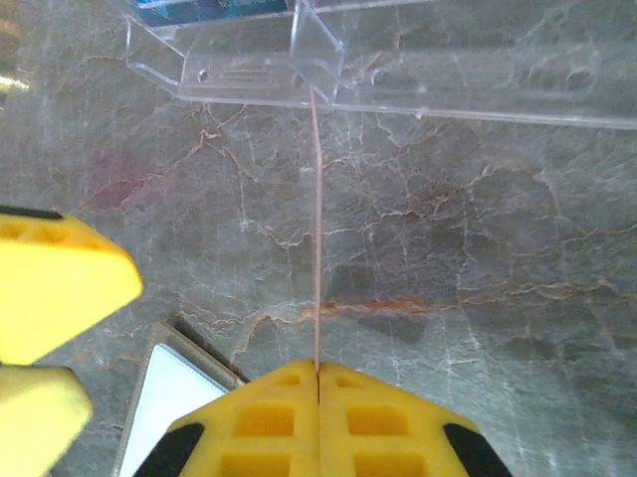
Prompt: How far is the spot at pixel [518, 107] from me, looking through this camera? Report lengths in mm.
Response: About 115 millimeters.

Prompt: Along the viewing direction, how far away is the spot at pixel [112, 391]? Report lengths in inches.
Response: About 9.2 inches.

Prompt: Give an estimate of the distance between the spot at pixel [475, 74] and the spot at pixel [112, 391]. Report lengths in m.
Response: About 0.254 meters.

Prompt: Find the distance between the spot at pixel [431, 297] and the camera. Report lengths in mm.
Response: About 128 millimeters.

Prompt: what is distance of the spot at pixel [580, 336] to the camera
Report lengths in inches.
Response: About 4.1 inches.

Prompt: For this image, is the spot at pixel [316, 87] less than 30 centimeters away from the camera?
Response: Yes.

